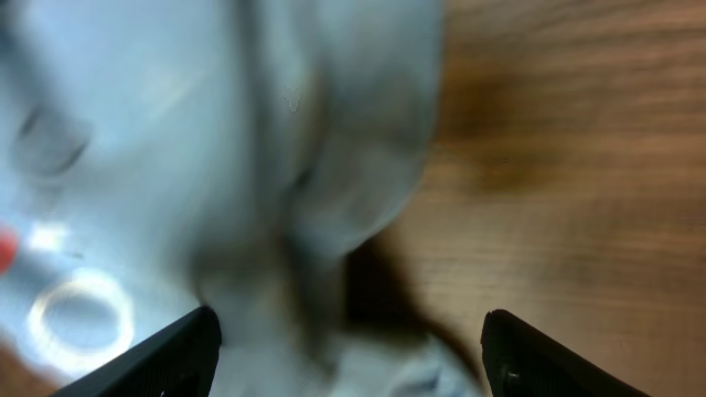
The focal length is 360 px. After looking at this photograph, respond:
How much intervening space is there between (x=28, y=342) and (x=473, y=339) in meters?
0.186

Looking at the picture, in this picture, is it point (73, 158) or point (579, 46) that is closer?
point (579, 46)

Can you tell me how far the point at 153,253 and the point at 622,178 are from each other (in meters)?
0.171

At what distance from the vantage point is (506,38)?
4.13 inches

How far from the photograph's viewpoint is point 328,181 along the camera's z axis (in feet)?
0.427

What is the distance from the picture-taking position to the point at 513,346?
0.256 feet

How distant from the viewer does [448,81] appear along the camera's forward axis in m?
0.113

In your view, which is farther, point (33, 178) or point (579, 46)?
point (33, 178)

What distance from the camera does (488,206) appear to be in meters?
0.123

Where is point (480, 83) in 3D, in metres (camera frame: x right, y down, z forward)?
(0.041, -0.035, 0.111)

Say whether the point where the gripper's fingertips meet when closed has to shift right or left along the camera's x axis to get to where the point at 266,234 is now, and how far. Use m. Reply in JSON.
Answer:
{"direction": "left", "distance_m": 0.032}

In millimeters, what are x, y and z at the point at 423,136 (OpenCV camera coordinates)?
(25, -20, 121)

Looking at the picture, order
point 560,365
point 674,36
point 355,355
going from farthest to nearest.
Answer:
point 355,355
point 674,36
point 560,365

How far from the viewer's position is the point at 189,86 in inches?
5.15

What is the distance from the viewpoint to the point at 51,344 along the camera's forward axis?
15.0cm

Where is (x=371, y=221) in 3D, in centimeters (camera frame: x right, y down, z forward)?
(0.8, 0.9, 13.3)

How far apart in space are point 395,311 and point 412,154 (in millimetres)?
66

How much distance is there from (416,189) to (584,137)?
0.176 feet

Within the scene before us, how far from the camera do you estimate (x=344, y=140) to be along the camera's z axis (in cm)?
12.6

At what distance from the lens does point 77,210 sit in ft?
0.490

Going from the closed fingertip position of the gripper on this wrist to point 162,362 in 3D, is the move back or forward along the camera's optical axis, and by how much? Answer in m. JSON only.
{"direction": "back", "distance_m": 0.027}

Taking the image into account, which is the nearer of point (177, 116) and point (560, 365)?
point (560, 365)

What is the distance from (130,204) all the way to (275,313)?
0.074m

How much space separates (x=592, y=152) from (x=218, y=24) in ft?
0.421

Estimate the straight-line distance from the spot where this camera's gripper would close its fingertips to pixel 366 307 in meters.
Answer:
0.057

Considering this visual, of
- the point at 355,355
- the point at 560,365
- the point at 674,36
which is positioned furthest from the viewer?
the point at 355,355

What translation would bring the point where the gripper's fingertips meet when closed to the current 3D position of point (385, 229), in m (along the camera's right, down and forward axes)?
(0.014, -0.022, 0.041)
